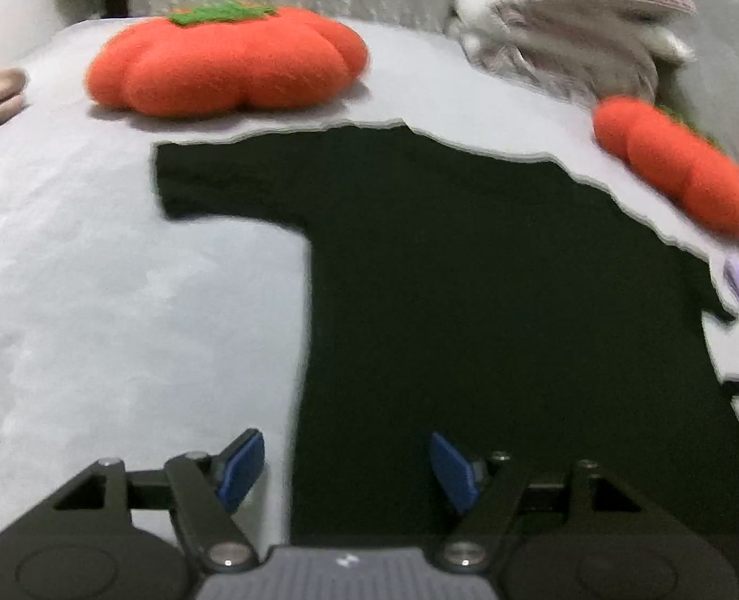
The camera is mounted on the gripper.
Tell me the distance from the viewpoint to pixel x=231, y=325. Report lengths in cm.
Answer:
20.5
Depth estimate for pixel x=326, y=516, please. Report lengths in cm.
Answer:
14.6
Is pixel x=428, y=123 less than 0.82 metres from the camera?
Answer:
yep
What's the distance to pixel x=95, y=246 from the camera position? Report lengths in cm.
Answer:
22.6
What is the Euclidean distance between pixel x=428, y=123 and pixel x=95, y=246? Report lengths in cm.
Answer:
40.1
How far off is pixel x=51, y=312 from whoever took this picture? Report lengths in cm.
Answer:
18.4
